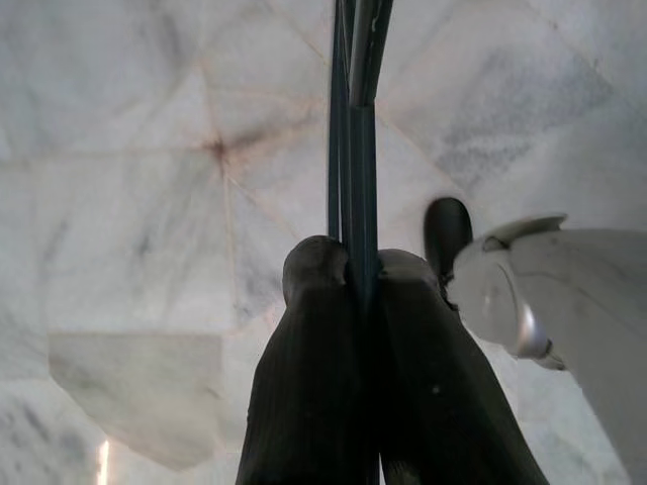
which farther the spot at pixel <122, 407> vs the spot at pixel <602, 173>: The spot at pixel <122, 407>.
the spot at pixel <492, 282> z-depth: 28.6 cm.
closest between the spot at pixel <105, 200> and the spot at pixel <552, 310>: The spot at pixel <552, 310>.
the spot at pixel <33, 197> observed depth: 72.7 cm.
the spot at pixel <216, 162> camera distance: 66.7 cm.
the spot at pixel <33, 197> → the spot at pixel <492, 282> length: 78.5 cm.
